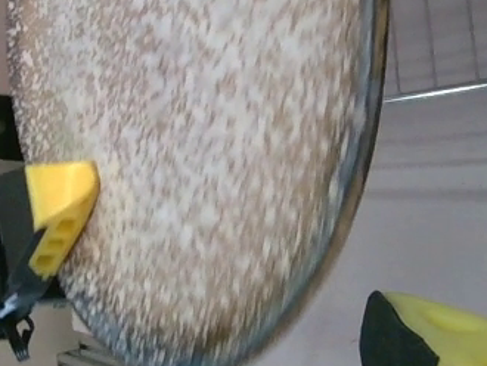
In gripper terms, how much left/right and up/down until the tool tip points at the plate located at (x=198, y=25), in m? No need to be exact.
0.01 meters right, 0.01 meters up

